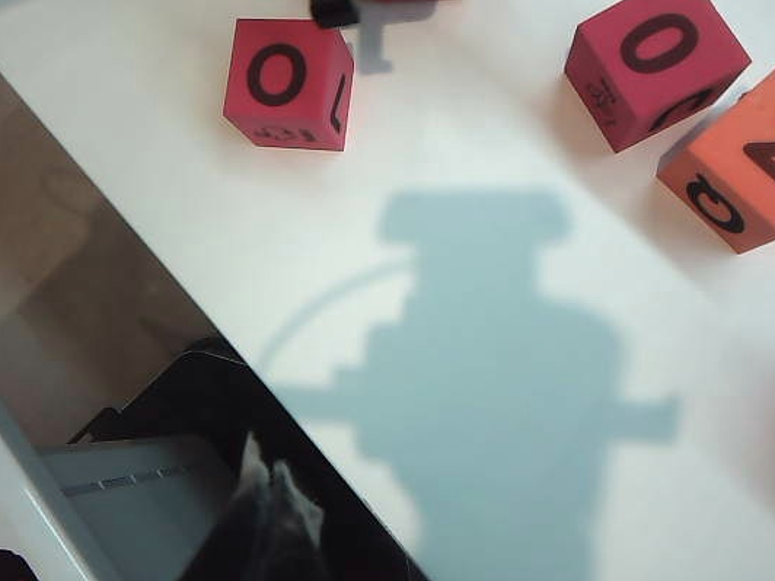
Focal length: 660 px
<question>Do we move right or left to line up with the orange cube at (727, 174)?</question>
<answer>right</answer>
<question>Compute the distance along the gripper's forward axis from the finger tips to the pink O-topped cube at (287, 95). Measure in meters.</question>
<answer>0.240 m</answer>
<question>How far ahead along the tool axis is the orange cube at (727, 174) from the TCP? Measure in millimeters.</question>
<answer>180 mm</answer>
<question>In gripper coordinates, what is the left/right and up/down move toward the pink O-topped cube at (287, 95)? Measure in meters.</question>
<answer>0.016 m to the left / 0.028 m down</answer>
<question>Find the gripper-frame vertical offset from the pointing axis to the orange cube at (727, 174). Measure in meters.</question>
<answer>0.038 m down</answer>
